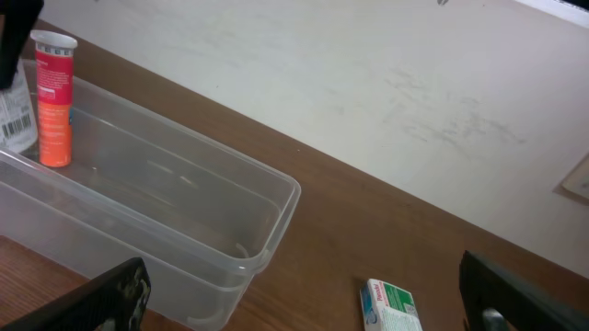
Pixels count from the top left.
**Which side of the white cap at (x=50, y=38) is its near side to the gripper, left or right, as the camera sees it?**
right

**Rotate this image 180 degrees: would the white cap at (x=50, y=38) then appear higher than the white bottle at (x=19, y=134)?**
no

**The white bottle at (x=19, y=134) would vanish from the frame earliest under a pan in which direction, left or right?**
right

